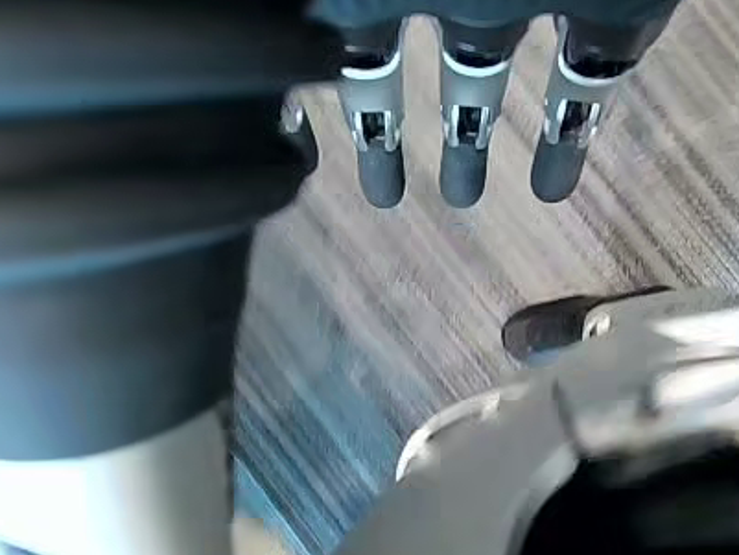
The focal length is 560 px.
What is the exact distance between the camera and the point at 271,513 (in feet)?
2.02

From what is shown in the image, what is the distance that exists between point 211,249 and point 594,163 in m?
0.52

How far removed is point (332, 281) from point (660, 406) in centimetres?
49.9

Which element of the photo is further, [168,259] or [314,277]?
[314,277]

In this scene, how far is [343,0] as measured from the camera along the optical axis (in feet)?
0.24

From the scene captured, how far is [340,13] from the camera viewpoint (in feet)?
0.24

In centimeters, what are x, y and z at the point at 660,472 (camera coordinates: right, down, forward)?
(6.8, 4.6, 12.1)

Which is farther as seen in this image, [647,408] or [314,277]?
[314,277]

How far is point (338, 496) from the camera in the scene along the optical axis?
60.6 centimetres

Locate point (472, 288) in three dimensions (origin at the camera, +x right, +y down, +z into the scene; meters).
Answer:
(0.105, 0.011, 0.555)

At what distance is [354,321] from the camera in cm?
60.4

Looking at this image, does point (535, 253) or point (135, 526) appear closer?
point (135, 526)

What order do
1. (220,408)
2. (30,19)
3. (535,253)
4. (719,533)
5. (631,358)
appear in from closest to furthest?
(30,19), (220,408), (719,533), (631,358), (535,253)

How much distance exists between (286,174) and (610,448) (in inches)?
3.97

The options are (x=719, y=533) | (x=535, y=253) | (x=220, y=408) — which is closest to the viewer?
(x=220, y=408)

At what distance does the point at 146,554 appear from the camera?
0.230 ft

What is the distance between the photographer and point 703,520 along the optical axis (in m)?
0.11

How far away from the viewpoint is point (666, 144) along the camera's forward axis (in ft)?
1.62

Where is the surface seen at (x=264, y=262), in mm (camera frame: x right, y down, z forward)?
(-117, -15, 649)

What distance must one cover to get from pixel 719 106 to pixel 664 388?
452mm

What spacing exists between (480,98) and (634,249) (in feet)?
1.35

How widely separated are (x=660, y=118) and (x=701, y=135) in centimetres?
3.8

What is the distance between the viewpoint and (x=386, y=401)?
1.926 feet
